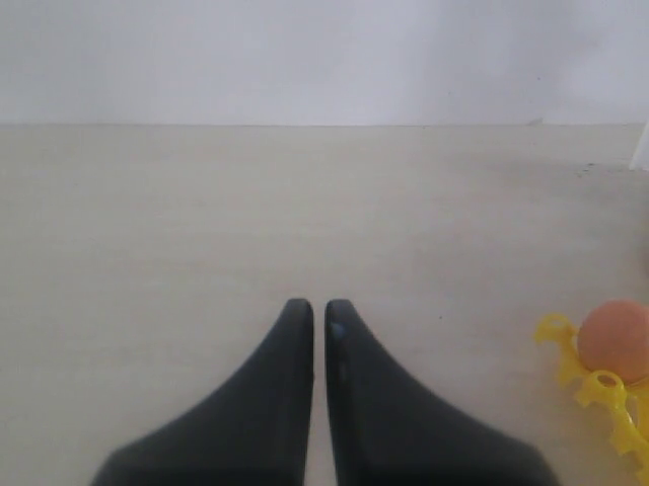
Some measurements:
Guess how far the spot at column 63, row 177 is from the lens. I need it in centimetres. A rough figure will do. 54cm.
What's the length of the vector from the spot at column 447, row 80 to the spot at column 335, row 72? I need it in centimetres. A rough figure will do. 15cm.
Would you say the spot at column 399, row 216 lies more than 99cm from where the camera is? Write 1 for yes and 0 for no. 0
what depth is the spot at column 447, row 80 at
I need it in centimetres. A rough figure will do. 65cm.
